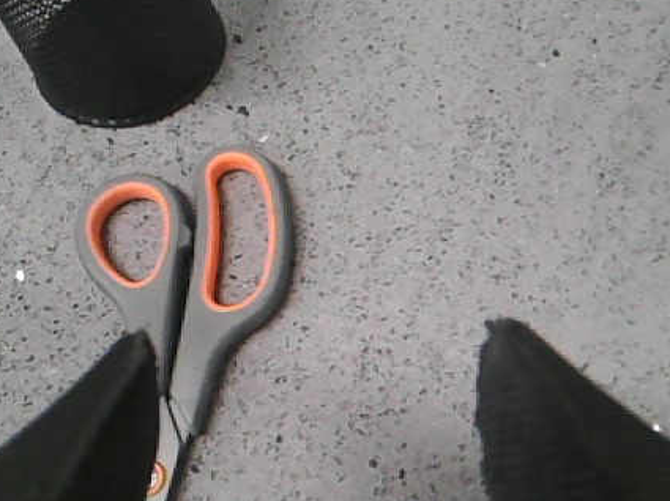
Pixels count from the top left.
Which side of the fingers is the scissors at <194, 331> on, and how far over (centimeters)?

4.2 cm left

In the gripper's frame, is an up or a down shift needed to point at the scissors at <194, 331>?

down

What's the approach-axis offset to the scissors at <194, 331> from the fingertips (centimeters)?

approx. 12.3 cm

